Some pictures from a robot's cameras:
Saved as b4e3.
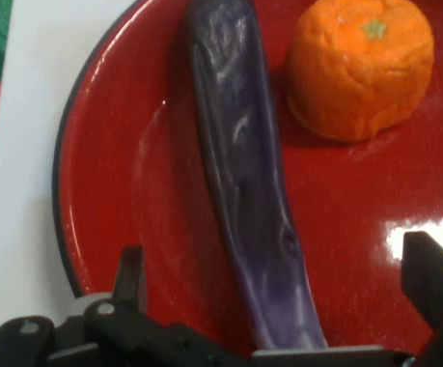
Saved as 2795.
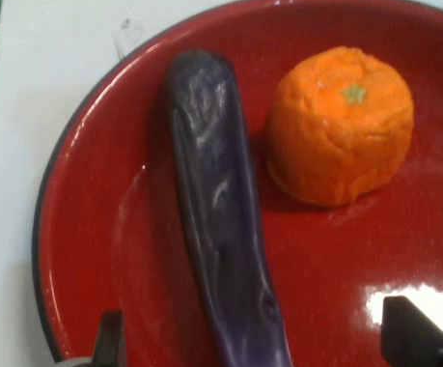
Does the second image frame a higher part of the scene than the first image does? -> yes
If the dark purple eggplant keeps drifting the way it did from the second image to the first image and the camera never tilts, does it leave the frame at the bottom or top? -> top
